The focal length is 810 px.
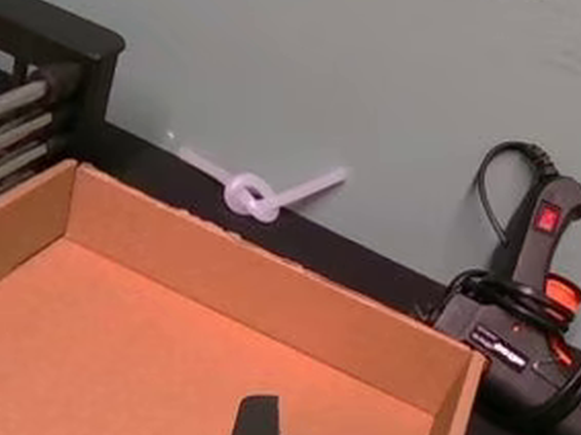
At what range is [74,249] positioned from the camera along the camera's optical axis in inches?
15.33

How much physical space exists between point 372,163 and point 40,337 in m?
0.19

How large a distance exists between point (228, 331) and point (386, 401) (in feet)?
0.25

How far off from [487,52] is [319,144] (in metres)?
0.11

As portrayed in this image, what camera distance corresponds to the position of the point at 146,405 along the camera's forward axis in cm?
32.2

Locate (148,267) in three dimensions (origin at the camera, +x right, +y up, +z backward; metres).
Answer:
(-0.063, -0.022, -0.382)

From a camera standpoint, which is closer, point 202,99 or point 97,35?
point 97,35

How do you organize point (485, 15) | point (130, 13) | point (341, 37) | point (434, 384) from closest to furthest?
point (434, 384) < point (485, 15) < point (341, 37) < point (130, 13)

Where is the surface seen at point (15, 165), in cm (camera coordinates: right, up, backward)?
(-11.3, 2.2, -35.7)

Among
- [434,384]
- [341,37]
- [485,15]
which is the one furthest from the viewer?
[341,37]

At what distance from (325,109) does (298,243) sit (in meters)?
0.07

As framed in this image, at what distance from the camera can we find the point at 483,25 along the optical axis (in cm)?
37.8

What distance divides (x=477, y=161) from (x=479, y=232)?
1.60 inches

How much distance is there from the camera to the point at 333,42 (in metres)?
0.42

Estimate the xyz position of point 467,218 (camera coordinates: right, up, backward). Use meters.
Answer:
(0.094, -0.001, -0.422)

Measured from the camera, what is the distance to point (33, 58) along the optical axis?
37.2 cm

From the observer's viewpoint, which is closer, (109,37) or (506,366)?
(506,366)

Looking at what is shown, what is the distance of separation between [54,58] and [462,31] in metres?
0.19

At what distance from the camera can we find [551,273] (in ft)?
1.21

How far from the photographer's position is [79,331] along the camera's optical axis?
34.6 centimetres

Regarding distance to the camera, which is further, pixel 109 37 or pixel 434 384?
pixel 109 37

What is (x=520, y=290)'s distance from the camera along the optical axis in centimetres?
35.1

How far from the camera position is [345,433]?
1.093 feet
